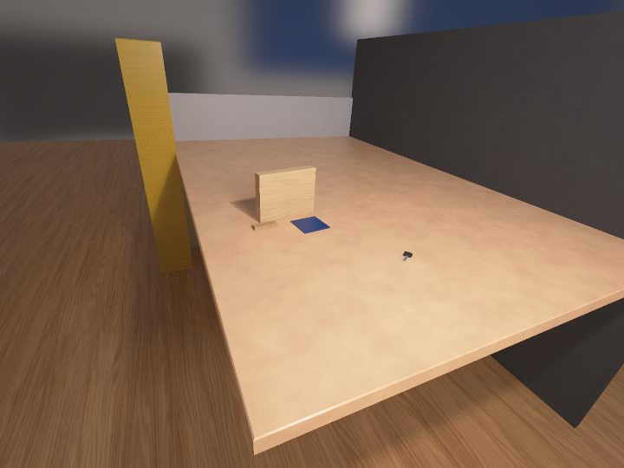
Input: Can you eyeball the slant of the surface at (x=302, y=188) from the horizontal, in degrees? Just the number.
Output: 90
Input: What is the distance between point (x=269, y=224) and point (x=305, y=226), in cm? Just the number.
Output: 9
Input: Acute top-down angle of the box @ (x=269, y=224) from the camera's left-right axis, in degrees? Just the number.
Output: 29
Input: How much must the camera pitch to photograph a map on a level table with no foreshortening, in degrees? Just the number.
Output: 63
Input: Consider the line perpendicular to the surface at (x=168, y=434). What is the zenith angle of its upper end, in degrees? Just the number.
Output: 0
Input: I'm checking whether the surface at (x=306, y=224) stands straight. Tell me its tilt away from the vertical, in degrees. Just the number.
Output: 90
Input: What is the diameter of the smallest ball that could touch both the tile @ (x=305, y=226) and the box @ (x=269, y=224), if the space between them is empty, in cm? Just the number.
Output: 4
